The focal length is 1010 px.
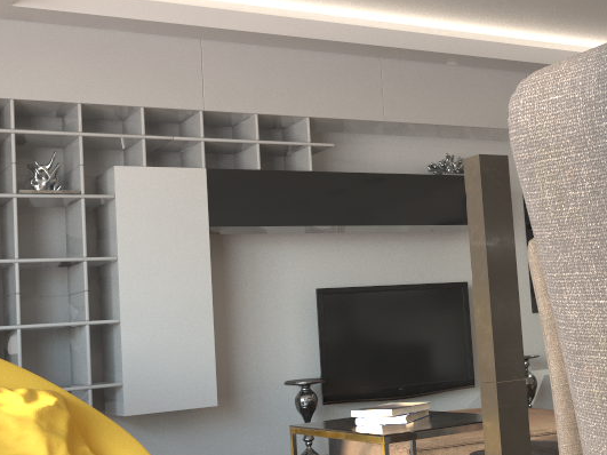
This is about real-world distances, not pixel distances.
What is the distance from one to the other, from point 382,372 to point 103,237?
185 cm

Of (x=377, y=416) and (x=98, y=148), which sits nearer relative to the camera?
(x=377, y=416)

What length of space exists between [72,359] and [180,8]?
1.92 metres

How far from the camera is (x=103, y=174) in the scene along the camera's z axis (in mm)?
5598

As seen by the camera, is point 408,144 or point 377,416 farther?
point 408,144

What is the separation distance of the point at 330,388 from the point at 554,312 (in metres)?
5.64

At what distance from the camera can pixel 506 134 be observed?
673 centimetres

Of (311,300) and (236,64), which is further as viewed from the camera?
(311,300)

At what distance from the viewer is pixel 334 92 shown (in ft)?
19.7

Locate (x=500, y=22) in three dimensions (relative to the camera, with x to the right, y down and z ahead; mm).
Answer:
(1220, -1282, 6165)

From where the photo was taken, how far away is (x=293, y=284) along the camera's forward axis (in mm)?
6178

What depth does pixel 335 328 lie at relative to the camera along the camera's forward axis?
6.11m

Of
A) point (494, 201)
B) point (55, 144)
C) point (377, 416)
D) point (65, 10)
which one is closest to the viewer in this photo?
point (494, 201)

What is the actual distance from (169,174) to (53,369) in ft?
3.88

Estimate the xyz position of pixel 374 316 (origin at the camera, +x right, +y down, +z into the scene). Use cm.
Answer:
(44, 55, 623)

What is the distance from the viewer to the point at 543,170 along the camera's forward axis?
46 cm

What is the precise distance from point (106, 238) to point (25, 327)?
26.2 inches

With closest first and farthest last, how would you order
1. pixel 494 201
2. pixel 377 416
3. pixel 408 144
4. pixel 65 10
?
1. pixel 494 201
2. pixel 377 416
3. pixel 65 10
4. pixel 408 144

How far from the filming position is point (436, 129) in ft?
21.2

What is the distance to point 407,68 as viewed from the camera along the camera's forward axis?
6259mm

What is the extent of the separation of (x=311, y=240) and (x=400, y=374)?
1000 mm

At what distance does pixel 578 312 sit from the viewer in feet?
1.53

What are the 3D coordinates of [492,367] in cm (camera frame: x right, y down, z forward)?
(47, 35, 249)
